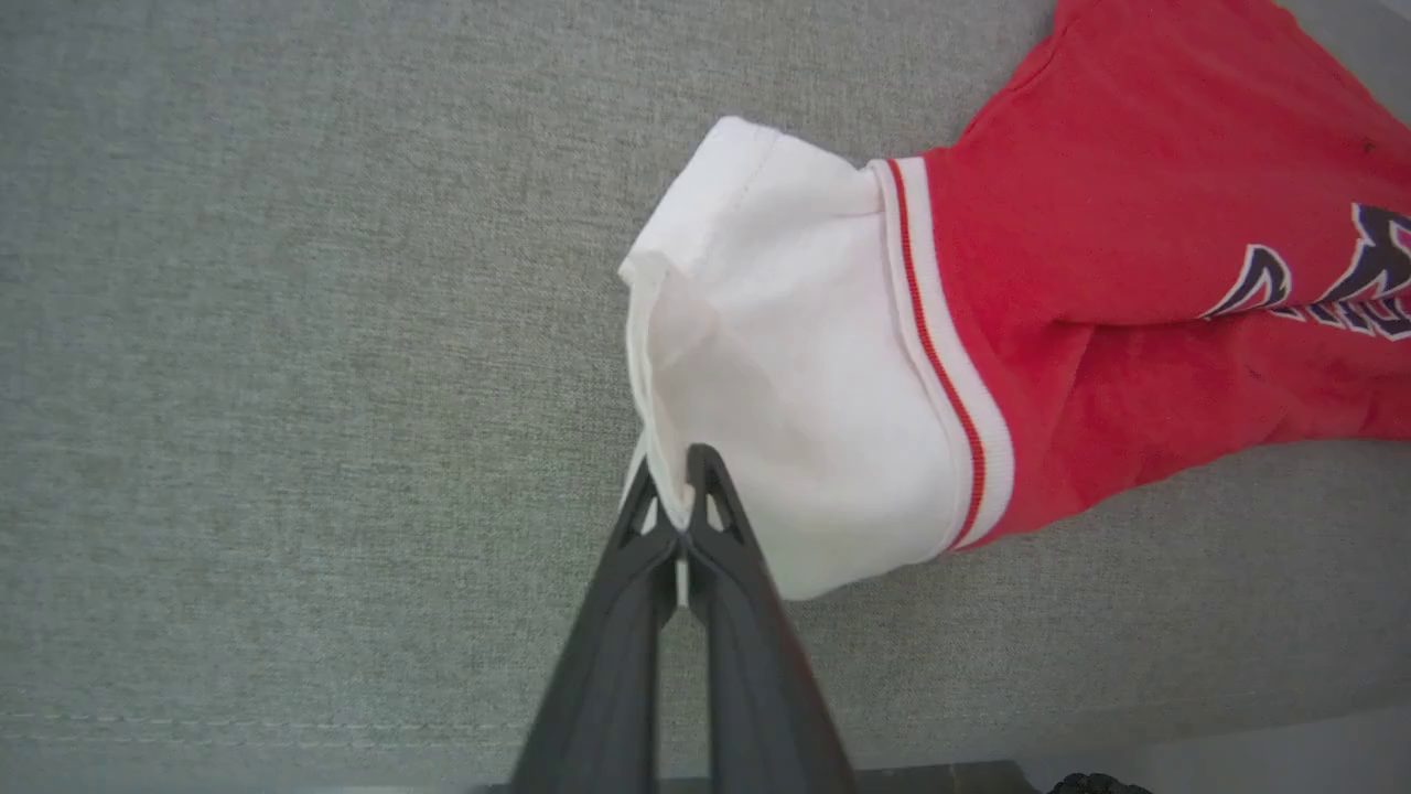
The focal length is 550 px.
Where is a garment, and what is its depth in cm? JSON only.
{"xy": [967, 332], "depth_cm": 15.2}
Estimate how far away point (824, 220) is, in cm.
14.9
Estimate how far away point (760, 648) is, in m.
0.061
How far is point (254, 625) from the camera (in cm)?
12.4
